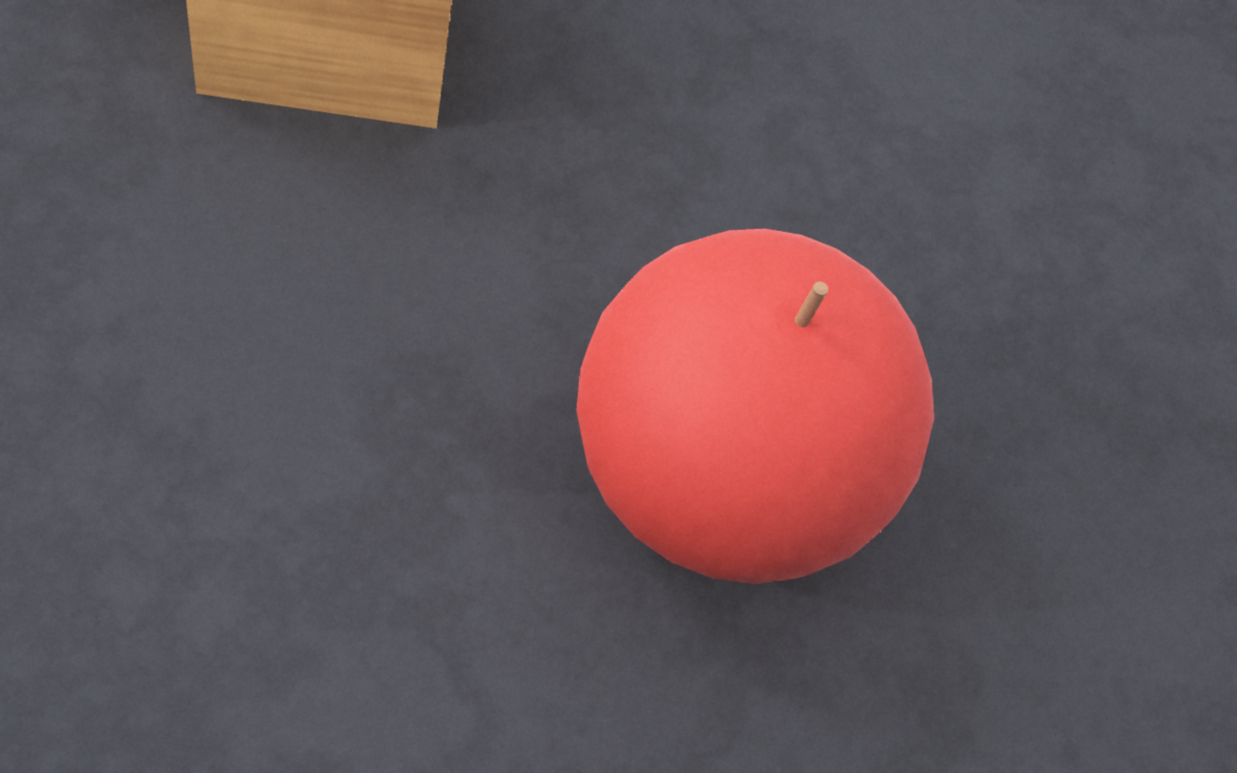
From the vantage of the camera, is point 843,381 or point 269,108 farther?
point 269,108

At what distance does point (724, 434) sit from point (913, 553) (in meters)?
0.076

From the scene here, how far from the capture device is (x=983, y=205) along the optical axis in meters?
0.334

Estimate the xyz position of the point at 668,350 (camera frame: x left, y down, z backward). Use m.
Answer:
(-0.008, -0.006, -0.233)

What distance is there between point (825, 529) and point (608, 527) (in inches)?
2.12

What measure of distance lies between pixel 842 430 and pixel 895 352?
19 mm

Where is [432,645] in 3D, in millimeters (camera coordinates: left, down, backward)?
(34, 48, -256)

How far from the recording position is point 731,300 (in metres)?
0.234

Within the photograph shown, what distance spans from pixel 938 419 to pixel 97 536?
0.565 ft

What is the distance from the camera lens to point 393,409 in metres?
0.278

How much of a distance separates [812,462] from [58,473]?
0.139 metres

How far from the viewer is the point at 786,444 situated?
227 millimetres

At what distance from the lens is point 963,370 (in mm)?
309

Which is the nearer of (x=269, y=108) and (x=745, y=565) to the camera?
(x=745, y=565)

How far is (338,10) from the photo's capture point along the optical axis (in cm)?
28.3

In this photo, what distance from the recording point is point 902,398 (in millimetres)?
236

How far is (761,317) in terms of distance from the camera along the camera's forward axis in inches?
9.15

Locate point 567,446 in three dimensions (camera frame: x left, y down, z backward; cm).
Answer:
(1.0, 1.2, -28.1)

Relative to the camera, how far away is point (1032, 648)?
27.9 centimetres

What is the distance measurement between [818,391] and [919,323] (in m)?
0.093
